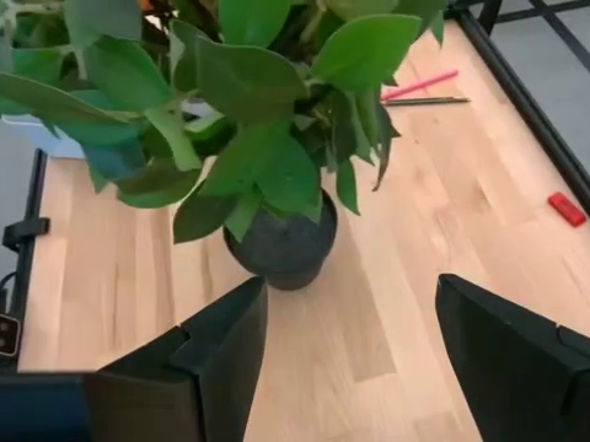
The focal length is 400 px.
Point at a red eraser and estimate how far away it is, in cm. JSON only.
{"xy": [561, 203], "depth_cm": 51.4}
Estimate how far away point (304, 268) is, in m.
0.40
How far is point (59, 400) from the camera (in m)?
0.04
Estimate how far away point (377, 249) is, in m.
0.50
